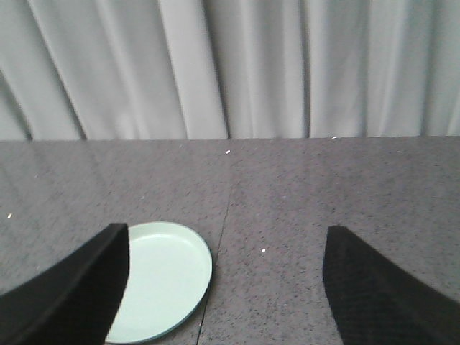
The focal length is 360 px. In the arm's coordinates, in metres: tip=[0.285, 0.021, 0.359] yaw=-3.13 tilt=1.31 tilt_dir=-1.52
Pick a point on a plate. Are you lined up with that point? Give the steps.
Plate: at (169, 256)
Going straight down, the gripper lands: below the picture
Gap right in the picture ≈ -0.122 m
Gap up in the picture ≈ 0.252 m
Picture right, in the arm's axes = (cos(yaw), sin(yaw)) = (cos(-3.13), sin(-3.13)) = (-1.000, -0.012)
Picture up, in the arm's axes = (-sin(yaw), cos(yaw)) = (0.012, -1.000)
Move = gap right × picture right + gap up × picture up = -0.122 × (-1.000, -0.012) + 0.252 × (0.012, -1.000) = (0.125, -0.251) m
New position = tip + move = (0.285, 0.021) + (0.125, -0.251) = (0.410, -0.230) m
Length of the move = √(0.125² + (-0.251)²) = 0.280 m
Lined up (within 0.02 m)? 0.280 ≥ 0.02, so no
